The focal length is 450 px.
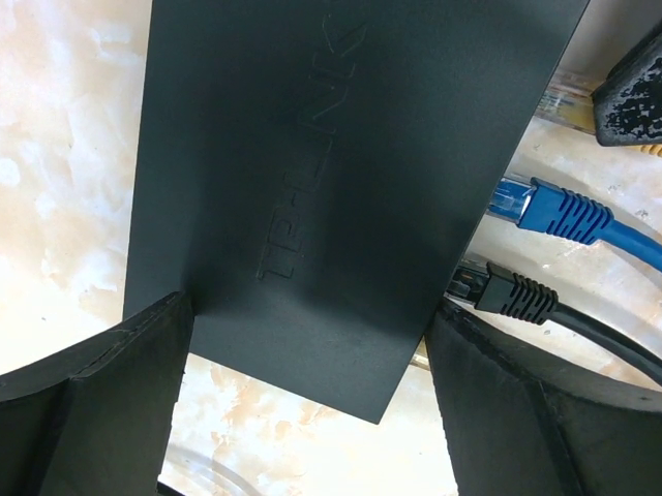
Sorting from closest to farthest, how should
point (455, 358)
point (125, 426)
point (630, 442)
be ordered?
1. point (630, 442)
2. point (125, 426)
3. point (455, 358)

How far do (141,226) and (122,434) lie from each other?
68 millimetres

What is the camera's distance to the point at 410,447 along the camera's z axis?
192 millimetres

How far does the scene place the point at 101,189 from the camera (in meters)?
0.166

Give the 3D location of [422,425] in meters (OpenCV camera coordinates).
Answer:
(0.037, 0.073, 0.186)

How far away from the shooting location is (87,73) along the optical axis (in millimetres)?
148

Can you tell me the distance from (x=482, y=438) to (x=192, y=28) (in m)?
0.121

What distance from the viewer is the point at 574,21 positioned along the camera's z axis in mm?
98

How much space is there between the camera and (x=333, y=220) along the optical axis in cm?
12.7

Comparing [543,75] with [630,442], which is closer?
[630,442]

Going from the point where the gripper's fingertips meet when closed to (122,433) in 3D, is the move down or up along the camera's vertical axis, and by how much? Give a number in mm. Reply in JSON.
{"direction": "down", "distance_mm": 20}

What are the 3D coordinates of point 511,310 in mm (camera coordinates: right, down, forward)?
(54, 19, 138)

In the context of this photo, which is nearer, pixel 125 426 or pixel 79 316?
pixel 125 426

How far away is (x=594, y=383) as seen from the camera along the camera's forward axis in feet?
0.262

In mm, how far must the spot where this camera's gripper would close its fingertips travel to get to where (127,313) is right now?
64

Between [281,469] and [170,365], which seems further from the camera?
[281,469]

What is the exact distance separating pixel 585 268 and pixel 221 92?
0.123 m

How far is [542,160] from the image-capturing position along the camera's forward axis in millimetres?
135

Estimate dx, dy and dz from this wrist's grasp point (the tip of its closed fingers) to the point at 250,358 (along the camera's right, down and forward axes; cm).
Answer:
(-1.9, 1.9, 0.4)

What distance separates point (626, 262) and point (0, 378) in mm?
166

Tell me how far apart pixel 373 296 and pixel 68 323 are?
0.151 metres

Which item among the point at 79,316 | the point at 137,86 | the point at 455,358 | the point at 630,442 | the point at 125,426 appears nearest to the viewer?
the point at 630,442

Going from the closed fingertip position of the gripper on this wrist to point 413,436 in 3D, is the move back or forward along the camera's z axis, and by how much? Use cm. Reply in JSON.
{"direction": "forward", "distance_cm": 4.0}

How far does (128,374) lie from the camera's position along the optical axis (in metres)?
0.095

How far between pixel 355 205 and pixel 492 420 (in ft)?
0.204

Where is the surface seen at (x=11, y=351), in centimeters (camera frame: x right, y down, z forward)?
(-16.2, 5.3, 21.5)

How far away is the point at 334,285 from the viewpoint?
0.136 metres
